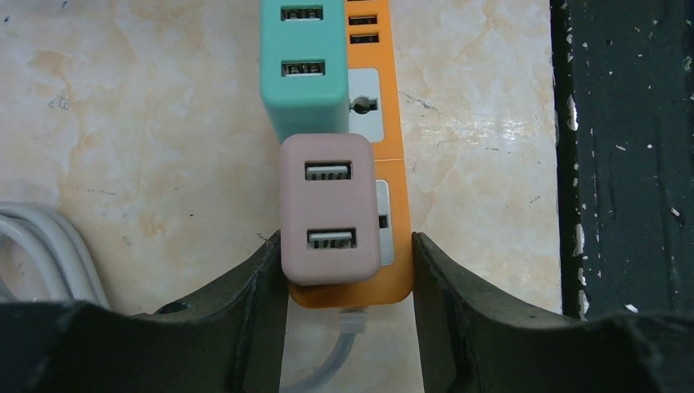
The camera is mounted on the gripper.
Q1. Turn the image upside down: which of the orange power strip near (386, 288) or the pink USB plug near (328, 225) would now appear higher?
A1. the orange power strip

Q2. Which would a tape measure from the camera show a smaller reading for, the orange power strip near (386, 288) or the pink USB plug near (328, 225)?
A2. the pink USB plug

